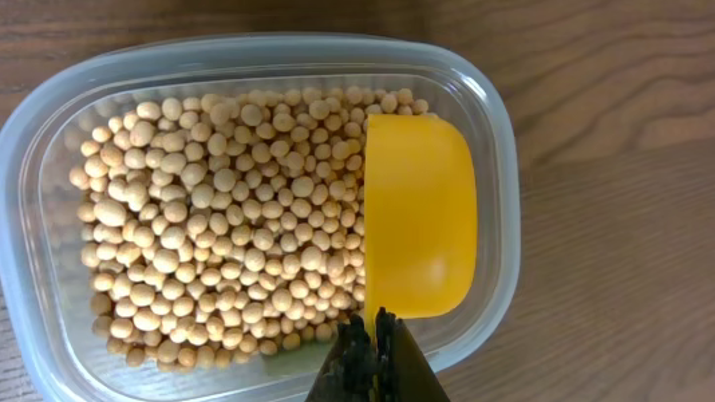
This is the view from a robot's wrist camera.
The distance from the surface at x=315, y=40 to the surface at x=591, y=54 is 20.3 centimeters.
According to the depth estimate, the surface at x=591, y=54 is 25.9 centimeters from the camera.
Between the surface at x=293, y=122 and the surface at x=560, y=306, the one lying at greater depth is the surface at x=560, y=306.
